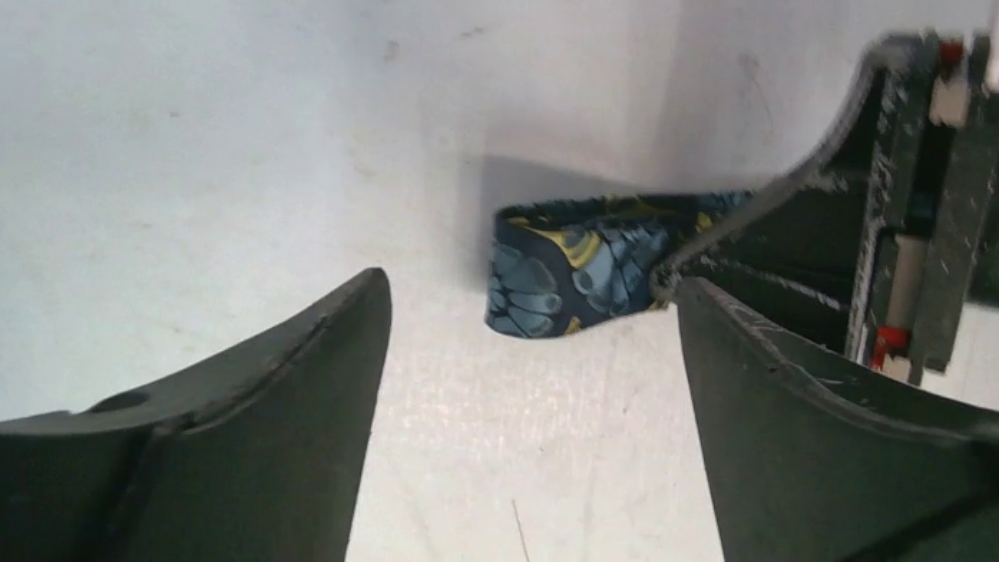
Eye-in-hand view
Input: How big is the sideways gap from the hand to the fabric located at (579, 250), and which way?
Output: Right by 1.6 cm
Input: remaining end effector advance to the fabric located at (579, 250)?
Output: 4.7 cm
